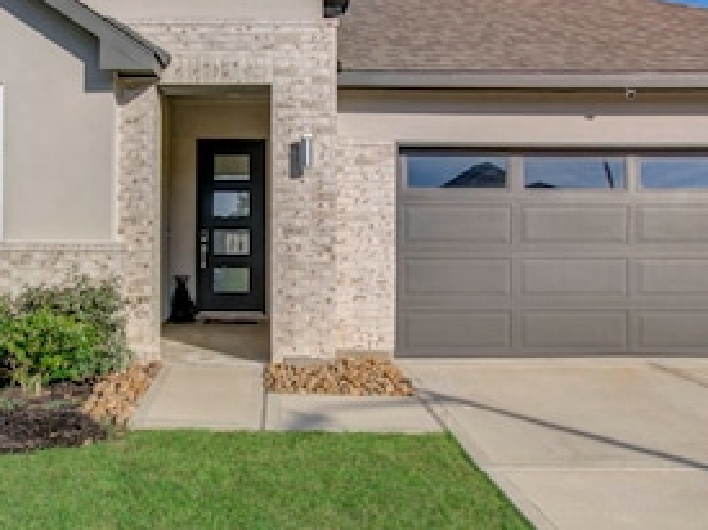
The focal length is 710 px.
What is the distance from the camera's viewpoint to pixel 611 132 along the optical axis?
9.35 meters

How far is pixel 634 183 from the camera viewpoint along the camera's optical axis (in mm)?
9482

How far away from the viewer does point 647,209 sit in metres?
9.47

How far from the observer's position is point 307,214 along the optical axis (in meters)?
7.93

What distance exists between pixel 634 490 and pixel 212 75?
564 cm

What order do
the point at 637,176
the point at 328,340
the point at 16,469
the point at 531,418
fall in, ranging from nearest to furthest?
the point at 16,469 → the point at 531,418 → the point at 328,340 → the point at 637,176

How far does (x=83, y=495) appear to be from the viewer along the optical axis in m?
4.18

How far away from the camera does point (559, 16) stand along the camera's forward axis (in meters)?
10.6

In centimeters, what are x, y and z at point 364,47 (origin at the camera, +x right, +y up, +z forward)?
(8, 282, 913)

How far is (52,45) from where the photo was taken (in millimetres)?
6970

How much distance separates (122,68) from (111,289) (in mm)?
2248

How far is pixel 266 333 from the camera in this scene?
1004cm

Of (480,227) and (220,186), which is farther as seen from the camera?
(220,186)

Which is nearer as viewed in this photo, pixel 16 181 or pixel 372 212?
pixel 16 181

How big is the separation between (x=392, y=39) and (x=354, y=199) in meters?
2.29

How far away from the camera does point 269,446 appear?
208 inches

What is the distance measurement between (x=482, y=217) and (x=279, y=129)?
2.86 meters

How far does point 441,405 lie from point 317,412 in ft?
3.96

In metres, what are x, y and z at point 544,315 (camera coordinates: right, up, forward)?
(2.28, -0.59, 9.31)

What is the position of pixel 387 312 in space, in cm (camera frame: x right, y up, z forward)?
(35, -56, 893)

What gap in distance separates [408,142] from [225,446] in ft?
16.1

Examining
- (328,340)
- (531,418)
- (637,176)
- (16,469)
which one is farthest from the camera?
(637,176)

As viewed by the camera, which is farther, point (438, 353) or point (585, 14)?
point (585, 14)
